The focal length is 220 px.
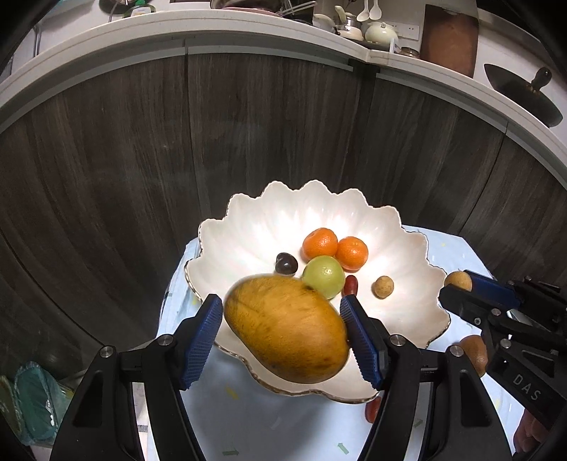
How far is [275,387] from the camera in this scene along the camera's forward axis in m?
0.118

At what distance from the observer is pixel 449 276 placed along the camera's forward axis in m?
0.120

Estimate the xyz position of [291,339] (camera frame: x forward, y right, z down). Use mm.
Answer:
(87, 4, 42)

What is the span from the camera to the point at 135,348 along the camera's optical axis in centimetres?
48.9

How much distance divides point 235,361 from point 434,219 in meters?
0.526

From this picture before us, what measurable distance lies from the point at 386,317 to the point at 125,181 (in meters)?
0.412

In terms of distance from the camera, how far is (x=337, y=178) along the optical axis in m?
0.633

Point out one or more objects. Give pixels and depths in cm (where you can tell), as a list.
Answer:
- yellow mango (287,327): 9.0 cm
- white scalloped bowl (248,233): 27.4 cm
- green fruit (323,276): 21.8 cm
- small tan fruit (382,286): 24.0 cm
- brown fruit (475,353)

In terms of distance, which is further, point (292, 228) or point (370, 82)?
point (370, 82)

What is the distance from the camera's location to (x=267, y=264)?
27.3cm

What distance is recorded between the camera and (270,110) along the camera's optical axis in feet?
1.167

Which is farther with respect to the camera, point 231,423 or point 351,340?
point 231,423

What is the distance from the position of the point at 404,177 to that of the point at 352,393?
510mm

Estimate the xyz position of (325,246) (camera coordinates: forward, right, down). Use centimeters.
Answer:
(25.6, 5.4, 0.6)

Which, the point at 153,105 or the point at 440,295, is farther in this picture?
the point at 153,105

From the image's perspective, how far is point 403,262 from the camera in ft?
0.850

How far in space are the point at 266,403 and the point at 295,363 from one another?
0.125 metres

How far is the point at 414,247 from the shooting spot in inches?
9.83
